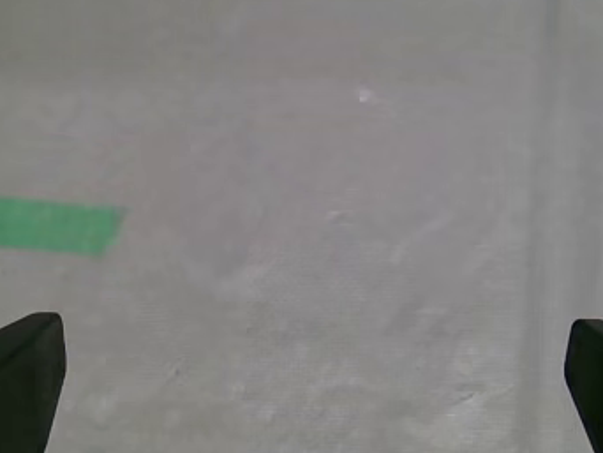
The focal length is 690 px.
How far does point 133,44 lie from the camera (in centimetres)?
26.5

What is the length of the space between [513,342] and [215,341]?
11.6 centimetres

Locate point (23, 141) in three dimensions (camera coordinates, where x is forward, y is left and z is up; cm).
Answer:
(26.1, 10.9, 3.3)

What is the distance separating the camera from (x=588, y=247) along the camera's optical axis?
0.903 ft

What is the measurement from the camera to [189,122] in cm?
26.6

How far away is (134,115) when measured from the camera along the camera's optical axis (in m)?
0.264

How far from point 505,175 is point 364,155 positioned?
0.184 feet

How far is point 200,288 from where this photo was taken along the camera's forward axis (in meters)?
0.264

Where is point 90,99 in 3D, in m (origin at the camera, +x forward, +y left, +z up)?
(0.263, 0.083, 0.050)

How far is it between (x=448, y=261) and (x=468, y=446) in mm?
72

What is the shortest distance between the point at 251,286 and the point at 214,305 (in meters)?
0.016

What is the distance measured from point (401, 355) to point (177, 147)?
0.119 meters

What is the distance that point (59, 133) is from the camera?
0.262 meters

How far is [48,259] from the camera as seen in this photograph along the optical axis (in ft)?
0.854

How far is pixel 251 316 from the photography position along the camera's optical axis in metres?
0.265

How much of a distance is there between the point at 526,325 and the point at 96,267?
169 mm

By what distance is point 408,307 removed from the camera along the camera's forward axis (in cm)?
27.0

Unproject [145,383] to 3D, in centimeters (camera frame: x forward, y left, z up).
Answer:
(26.1, 6.0, -6.1)
